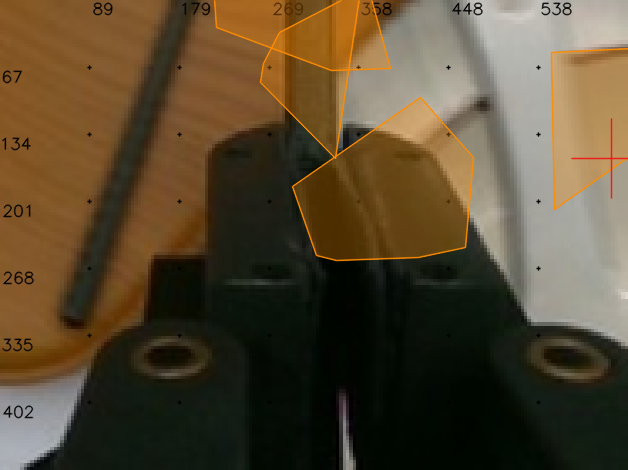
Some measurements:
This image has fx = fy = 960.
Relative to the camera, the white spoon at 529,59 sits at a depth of 14.7 cm.
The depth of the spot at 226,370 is 7.0 cm.
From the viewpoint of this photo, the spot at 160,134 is 22.2 cm away.
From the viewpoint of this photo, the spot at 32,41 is 22.7 cm away.
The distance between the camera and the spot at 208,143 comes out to 22.3 cm.
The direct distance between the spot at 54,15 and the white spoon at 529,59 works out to 13.0 cm.
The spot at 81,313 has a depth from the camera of 20.7 cm.
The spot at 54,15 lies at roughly 22.9 cm from the camera.
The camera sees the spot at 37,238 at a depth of 21.3 cm.
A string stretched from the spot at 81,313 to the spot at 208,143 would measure 5.0 cm.
